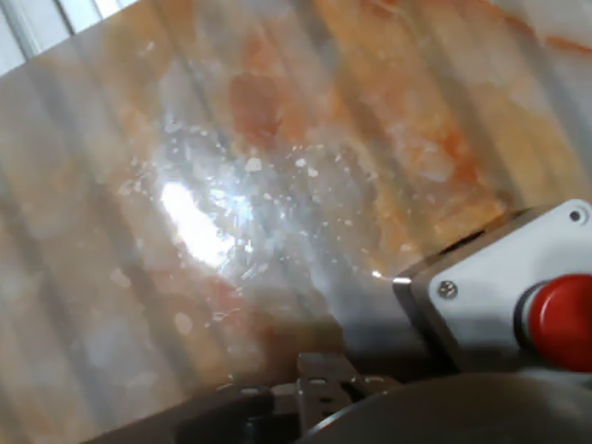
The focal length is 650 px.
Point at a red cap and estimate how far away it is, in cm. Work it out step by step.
Pixel: (581, 314)
Edge pixels: (580, 274), (580, 371)
Span in the image = 371 - 274 = 97 px
Actual span ≈ 3.3 cm
Depth = focal length * actual span / span in the image = 650 * 3.3 / 97 = 22.1 cm
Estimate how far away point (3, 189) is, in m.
0.337
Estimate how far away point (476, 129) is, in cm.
32.5
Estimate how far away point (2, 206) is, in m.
0.336
